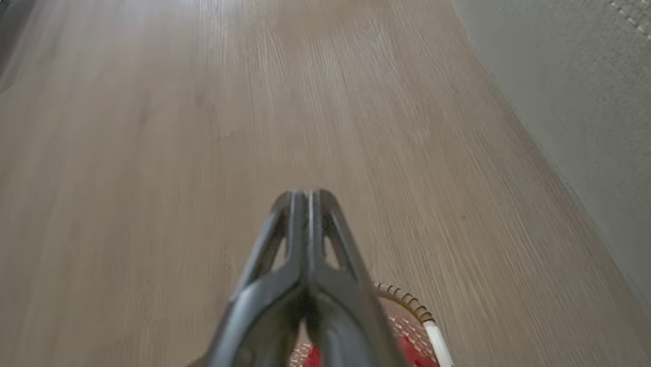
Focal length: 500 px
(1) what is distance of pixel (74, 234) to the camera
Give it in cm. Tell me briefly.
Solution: Pixel (74, 234) lies at roughly 101.8cm from the camera.
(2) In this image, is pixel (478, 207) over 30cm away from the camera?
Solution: yes
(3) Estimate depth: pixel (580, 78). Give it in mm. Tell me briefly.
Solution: In camera coordinates, pixel (580, 78) has a depth of 282mm.
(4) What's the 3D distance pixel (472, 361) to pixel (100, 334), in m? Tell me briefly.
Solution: distance from pixel (472, 361) to pixel (100, 334) is roughly 0.590m
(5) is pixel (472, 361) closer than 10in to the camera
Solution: no
